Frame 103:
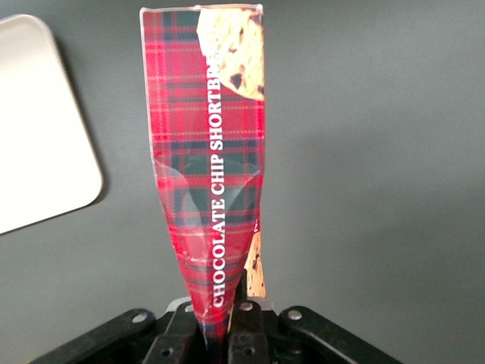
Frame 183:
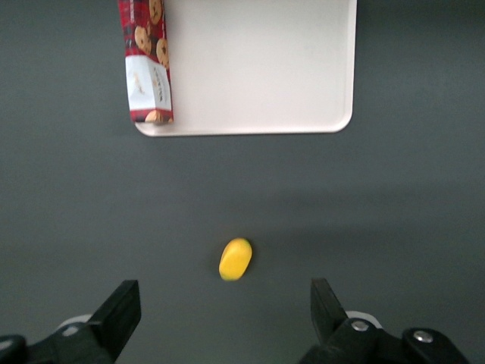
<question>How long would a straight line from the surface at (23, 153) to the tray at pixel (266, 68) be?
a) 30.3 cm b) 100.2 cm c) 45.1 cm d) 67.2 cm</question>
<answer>c</answer>
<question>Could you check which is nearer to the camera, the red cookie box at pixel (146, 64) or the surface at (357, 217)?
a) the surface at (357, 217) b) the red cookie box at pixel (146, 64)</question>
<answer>b</answer>
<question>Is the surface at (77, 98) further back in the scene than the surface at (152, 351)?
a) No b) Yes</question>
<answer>a</answer>
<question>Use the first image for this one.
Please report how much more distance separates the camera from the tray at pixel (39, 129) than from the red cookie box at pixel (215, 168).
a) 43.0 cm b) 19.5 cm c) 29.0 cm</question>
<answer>c</answer>
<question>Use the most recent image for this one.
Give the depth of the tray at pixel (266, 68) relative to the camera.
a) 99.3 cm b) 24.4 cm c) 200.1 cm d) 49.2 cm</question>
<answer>d</answer>
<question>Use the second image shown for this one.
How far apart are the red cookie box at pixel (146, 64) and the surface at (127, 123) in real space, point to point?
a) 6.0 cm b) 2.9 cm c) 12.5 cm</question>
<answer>c</answer>
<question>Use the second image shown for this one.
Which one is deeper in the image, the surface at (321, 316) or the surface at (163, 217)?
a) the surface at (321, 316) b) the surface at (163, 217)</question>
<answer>b</answer>
